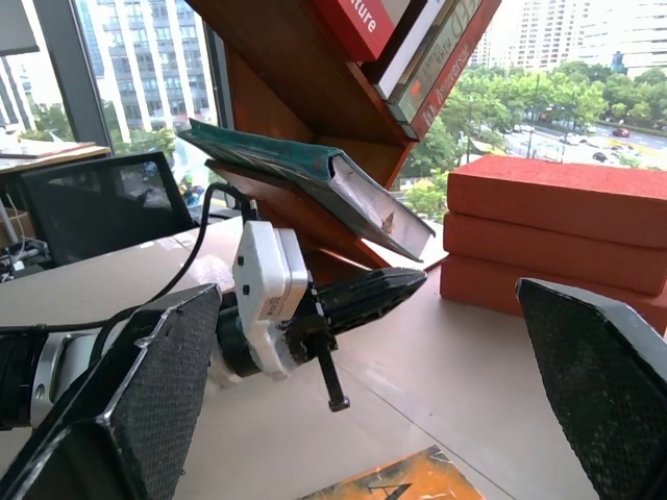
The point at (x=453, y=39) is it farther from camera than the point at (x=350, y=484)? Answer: Yes.
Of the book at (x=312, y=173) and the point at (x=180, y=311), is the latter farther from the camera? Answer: No.
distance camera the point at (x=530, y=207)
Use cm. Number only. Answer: 40.4
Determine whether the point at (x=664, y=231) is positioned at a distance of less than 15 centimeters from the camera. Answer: No.
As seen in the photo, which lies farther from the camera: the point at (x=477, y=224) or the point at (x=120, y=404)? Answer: point at (x=477, y=224)
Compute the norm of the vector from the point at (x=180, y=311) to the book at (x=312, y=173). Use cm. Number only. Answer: 20.1
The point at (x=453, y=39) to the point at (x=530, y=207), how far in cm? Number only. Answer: 18.0
